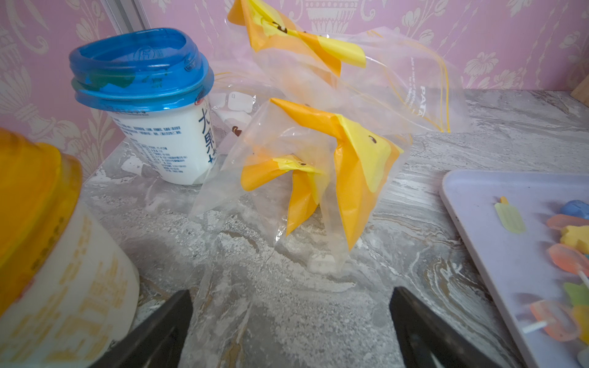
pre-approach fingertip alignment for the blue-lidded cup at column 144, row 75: 100 mm left, 84 mm up
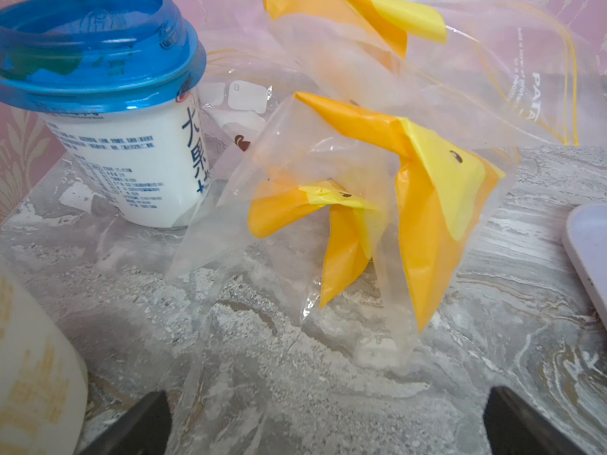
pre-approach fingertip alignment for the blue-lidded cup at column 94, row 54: 101 mm left, 83 mm up
